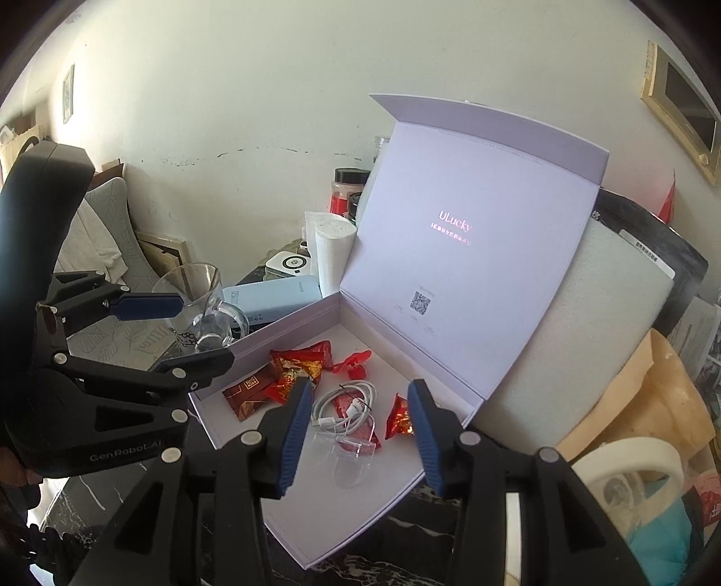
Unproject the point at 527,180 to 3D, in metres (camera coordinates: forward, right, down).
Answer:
(0.183, 0.142, -0.111)

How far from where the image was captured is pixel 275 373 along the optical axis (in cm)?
29.7

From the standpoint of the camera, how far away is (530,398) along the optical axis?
222 mm

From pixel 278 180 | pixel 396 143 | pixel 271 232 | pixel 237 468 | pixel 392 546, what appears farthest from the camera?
pixel 271 232

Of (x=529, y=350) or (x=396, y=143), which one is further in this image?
(x=396, y=143)

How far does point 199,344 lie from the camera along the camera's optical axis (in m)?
0.279

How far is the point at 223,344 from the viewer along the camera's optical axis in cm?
30.7

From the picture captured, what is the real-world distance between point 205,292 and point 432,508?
1.134 ft

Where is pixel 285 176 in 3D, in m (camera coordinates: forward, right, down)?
(0.492, -0.145, -0.269)

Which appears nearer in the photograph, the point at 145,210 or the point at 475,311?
the point at 475,311

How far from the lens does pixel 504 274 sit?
21.3 centimetres

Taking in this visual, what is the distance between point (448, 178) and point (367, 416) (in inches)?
10.01

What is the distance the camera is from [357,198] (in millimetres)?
344

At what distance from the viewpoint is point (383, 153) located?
28.3 cm

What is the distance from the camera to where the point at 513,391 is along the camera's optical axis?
0.758 feet

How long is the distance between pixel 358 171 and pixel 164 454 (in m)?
0.444

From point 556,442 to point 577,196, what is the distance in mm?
243
